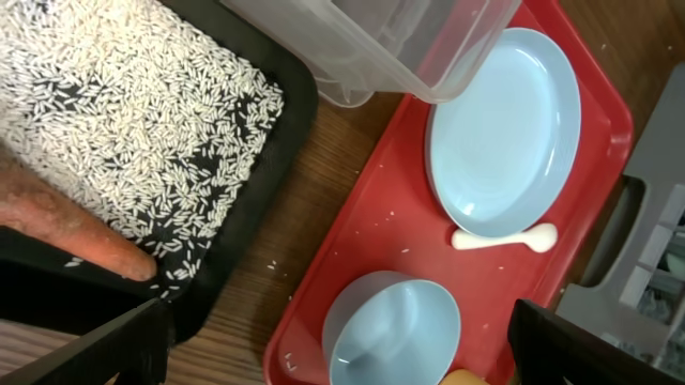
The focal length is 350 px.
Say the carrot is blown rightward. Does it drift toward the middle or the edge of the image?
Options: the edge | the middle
the middle

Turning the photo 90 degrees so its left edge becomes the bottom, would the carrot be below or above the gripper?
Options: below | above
below

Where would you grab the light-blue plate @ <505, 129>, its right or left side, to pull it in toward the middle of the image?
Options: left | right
left

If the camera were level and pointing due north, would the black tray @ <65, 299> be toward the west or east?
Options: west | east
west

